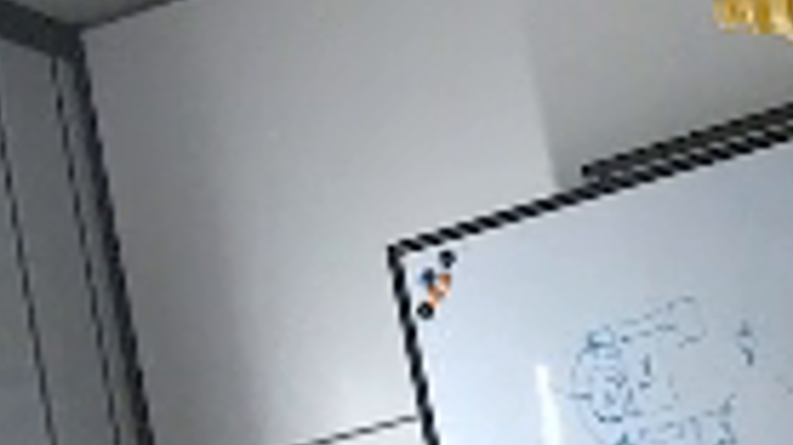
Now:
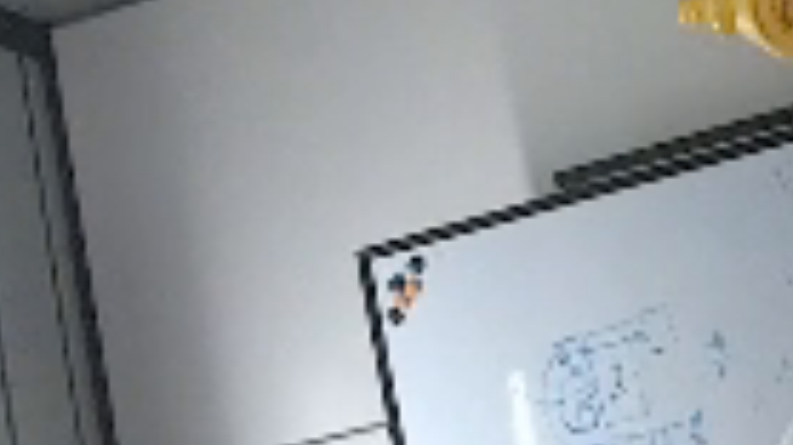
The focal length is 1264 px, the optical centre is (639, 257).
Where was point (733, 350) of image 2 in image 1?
[762, 339]
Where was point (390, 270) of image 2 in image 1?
[420, 265]
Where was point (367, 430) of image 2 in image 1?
[398, 424]
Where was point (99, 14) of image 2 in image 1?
[129, 15]
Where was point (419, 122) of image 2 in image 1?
[445, 117]
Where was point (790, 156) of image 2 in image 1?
out of view
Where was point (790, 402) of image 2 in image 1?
out of view
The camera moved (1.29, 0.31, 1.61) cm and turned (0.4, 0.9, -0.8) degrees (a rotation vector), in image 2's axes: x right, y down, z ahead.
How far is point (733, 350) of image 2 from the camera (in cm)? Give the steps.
Match in image 1: (762, 339)
Lens distortion: small
Corrected for the turn = (762, 339) rotated by (-0.4, -0.9, 0.8) degrees = (741, 349)
Disparity in x = 741 - 733 = 8 px, too small to triangulate
Depth by eye ≈ 194.4 cm
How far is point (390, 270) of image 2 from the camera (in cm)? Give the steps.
Match in image 1: (420, 265)
Lens distortion: small
Corrected for the turn = (420, 265) rotated by (-0.4, -0.9, 0.8) degrees = (399, 271)
Disparity in x = 399 - 390 = 9 px, too small to triangulate
Depth by eye ≈ 205.8 cm
